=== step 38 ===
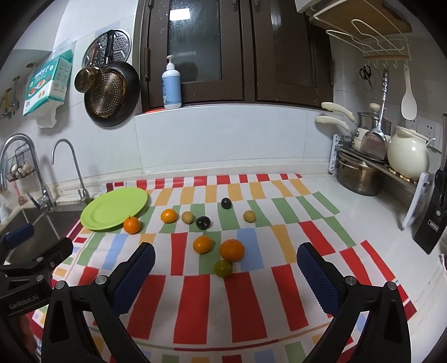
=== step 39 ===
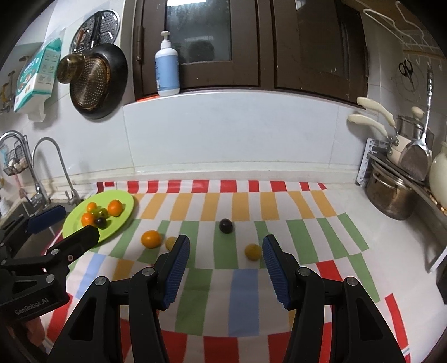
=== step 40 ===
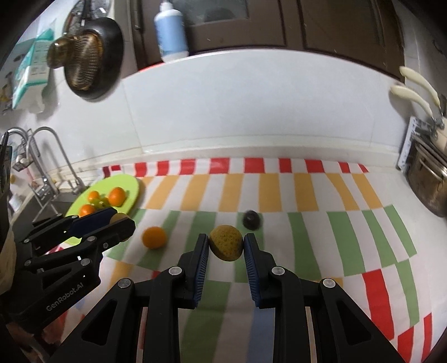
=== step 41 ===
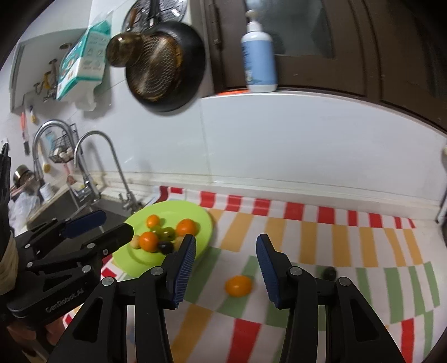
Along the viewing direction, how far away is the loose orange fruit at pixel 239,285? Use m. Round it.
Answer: It's about 0.21 meters away.
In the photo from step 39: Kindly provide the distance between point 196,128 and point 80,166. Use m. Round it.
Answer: Somewhere around 0.45 meters.
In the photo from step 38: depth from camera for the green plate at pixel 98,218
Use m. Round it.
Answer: 0.38 meters from the camera.
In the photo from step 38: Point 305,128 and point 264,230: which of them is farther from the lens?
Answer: Looks like point 305,128.
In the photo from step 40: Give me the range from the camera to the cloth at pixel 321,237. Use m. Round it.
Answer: Roughly 0.21 meters from the viewpoint.
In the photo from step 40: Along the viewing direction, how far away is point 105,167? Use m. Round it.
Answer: The depth is 0.42 meters.
